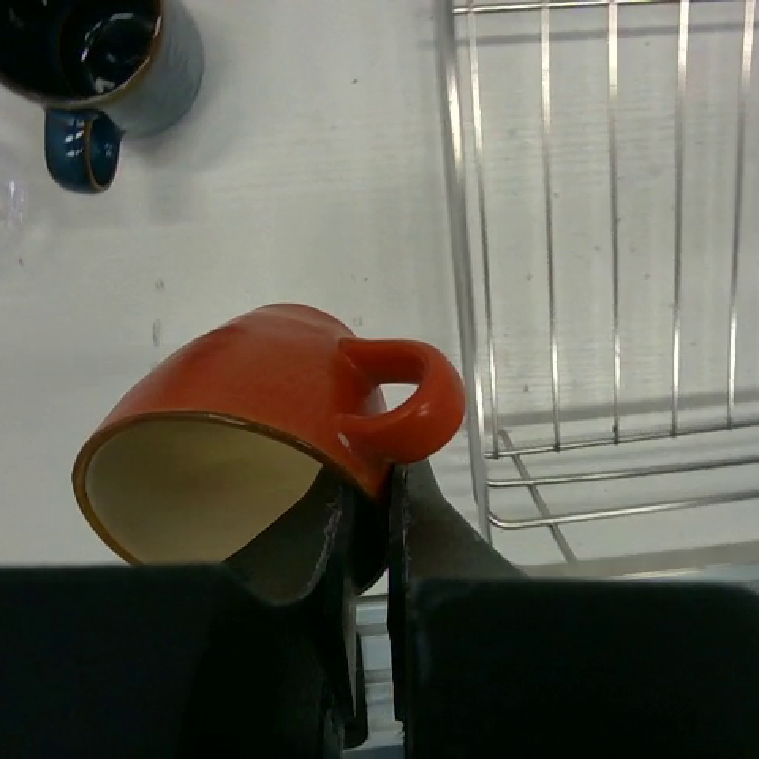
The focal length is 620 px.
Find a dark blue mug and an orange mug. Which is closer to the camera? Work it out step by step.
Dark blue mug: pixel (111, 67), depth ≈ 25.7 cm
Orange mug: pixel (209, 449), depth ≈ 13.6 cm
Comparison: 13.6 < 25.7
Answer: orange mug
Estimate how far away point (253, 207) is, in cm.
28.1
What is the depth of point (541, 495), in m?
0.329
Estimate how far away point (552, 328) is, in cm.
30.7
